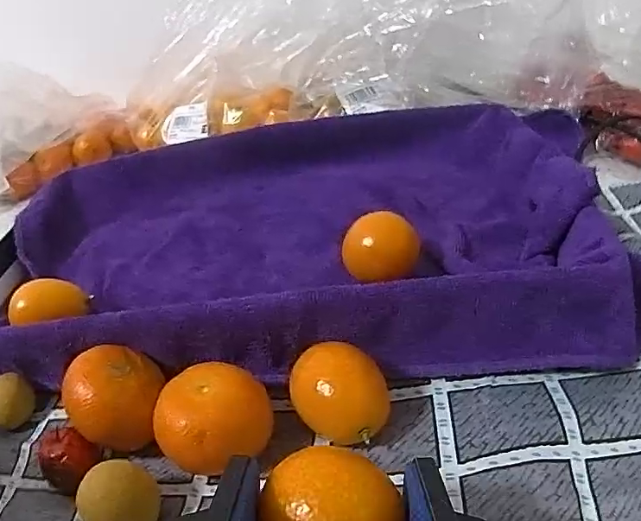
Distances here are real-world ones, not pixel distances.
Please give distance of pixel (213, 191) from pixel (589, 211). -> 0.248 meters
how far between pixel (155, 142) and pixel (548, 85) -> 0.339 meters
is pixel (213, 191) more distant from the lens than pixel (589, 211) -> yep
I want to know how far pixel (543, 111) is from the camera. -> 0.344 meters
